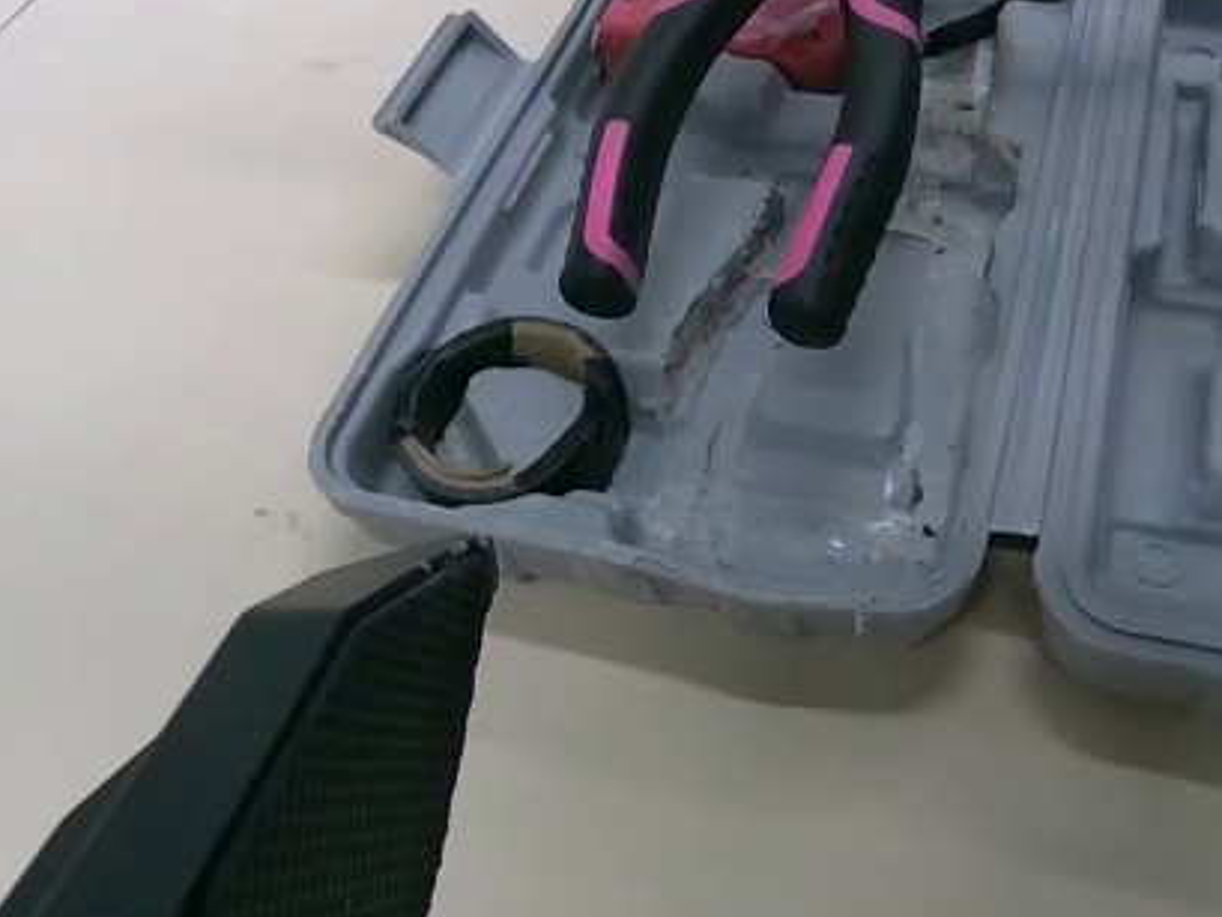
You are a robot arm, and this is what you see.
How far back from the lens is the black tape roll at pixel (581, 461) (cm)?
21.7 centimetres

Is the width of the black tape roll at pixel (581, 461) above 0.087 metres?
nope

